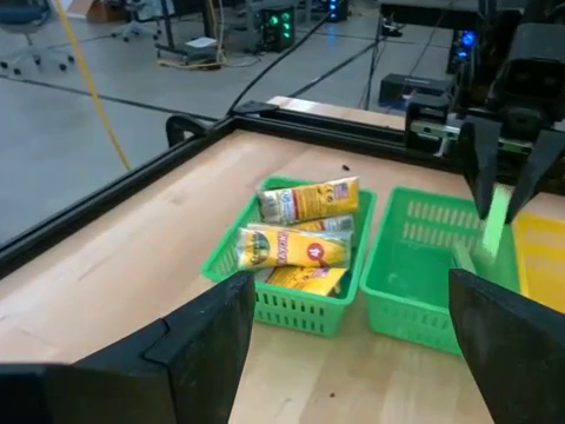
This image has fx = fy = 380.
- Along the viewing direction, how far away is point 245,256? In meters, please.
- 0.30 m
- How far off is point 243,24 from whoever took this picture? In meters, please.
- 4.93 m
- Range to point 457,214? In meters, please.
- 0.36 m
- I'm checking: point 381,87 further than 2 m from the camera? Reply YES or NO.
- YES
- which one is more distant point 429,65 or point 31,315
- point 429,65
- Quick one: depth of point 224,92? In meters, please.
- 3.61 m
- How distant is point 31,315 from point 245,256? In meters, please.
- 0.19 m
